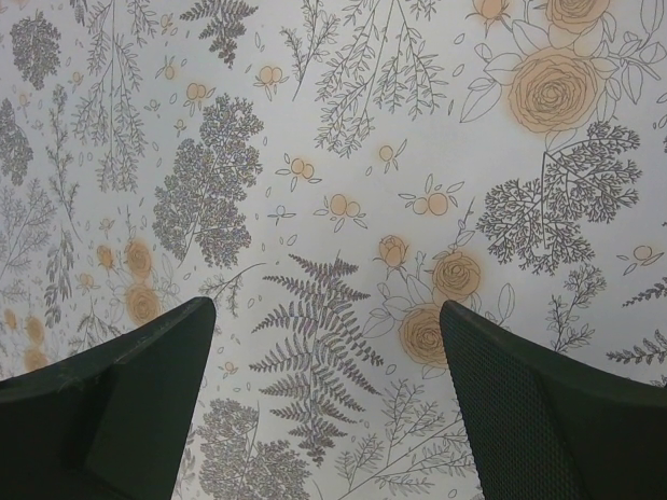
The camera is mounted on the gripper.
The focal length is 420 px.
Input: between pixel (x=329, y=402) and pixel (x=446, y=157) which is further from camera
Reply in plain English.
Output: The more distant is pixel (x=329, y=402).
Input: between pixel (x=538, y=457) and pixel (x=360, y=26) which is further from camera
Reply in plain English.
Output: The more distant is pixel (x=360, y=26).
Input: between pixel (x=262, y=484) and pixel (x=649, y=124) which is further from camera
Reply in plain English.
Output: The more distant is pixel (x=262, y=484).
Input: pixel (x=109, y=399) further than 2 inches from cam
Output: yep
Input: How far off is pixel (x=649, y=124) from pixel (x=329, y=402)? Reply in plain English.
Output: Around 9.5 inches, point to point.
